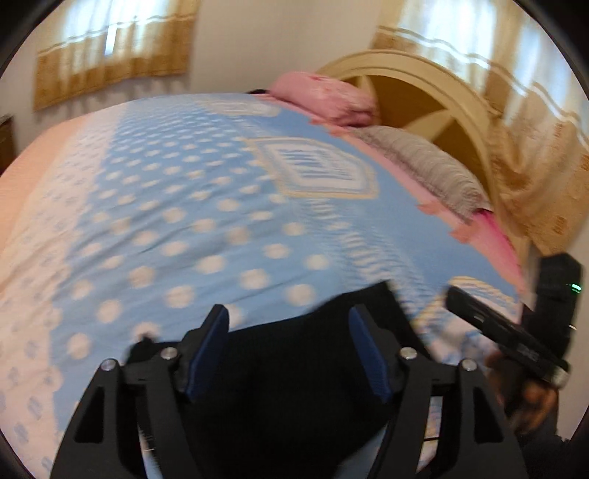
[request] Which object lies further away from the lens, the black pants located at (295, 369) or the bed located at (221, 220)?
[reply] I'd go with the bed.
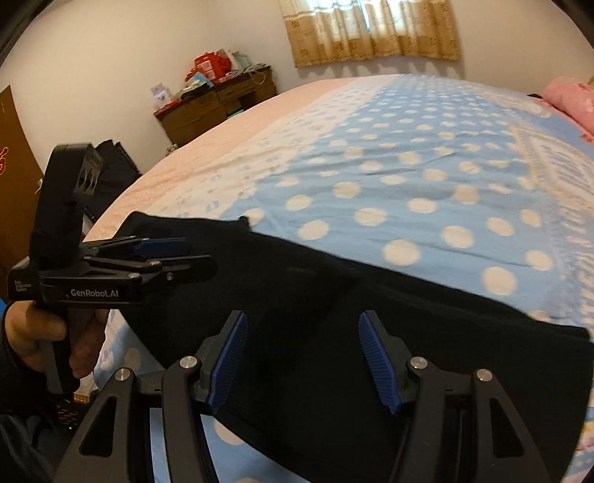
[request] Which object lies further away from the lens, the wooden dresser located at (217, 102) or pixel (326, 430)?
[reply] I'd go with the wooden dresser located at (217, 102).
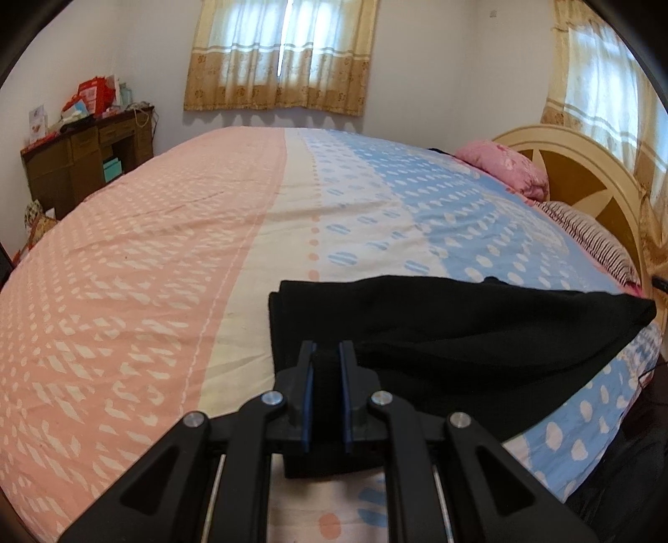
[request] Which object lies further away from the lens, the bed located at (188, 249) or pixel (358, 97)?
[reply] I'd go with pixel (358, 97).
